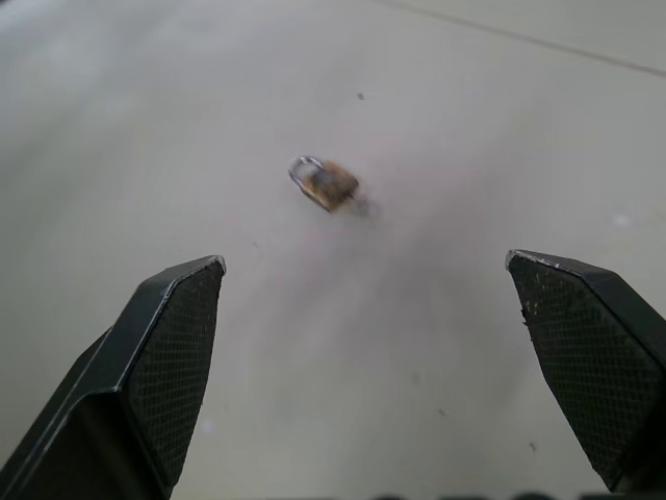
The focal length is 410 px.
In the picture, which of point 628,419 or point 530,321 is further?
point 530,321

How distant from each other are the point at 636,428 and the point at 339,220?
6.08 inches

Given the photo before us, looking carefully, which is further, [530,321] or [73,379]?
[530,321]

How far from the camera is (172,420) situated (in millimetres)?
68

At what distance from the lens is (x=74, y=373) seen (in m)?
0.060

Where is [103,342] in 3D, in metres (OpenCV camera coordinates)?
(-0.035, 0.015, 0.064)

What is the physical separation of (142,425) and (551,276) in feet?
0.260

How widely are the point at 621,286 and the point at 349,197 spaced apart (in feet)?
0.488

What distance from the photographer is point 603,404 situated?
6.8 cm

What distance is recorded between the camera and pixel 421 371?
14.3 cm

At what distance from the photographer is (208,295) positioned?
90 mm

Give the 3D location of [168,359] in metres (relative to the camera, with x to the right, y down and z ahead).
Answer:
(-0.026, 0.018, 0.067)

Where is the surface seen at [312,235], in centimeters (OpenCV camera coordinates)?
(-0.7, -0.7, 20.2)

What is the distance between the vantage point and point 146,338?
0.062m

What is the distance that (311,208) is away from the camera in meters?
0.211

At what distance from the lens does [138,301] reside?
0.072 meters

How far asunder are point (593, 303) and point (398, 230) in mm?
125

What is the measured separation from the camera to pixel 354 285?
0.594 ft

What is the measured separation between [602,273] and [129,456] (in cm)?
8.5

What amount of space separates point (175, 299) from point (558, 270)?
73 mm
